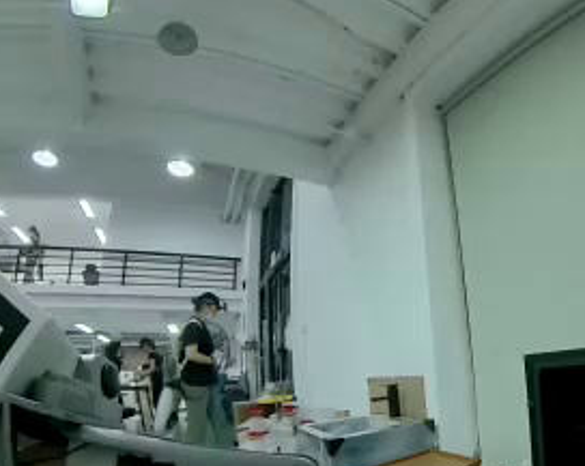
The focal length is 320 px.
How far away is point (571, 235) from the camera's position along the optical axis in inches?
35.98

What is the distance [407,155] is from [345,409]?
67.92 inches

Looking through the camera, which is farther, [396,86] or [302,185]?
[302,185]

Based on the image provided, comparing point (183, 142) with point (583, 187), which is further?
point (183, 142)

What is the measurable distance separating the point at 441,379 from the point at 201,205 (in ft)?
21.871

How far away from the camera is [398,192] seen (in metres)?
1.852

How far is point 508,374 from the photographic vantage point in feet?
3.407

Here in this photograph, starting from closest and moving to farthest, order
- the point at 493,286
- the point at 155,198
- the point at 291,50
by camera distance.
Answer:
the point at 493,286 < the point at 291,50 < the point at 155,198

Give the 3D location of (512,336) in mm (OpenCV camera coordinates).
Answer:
(880, 395, 1070)

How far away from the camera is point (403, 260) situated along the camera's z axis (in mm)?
1669

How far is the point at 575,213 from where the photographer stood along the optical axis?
3.002ft

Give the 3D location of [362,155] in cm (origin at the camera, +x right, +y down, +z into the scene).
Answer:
(48.3, -58.0, 245.8)

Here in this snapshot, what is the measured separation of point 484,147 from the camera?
1.493m

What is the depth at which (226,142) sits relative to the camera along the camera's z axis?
2803 mm

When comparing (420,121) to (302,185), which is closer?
(420,121)

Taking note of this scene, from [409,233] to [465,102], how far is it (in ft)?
2.821

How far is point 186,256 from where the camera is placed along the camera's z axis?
6899 millimetres

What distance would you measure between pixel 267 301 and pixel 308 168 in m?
3.341

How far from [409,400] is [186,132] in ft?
8.171

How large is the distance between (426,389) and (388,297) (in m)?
0.598

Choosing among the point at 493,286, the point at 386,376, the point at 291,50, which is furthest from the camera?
the point at 291,50

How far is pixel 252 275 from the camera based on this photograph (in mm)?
6449

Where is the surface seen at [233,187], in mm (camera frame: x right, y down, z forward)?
(-1096, -836, 6621)
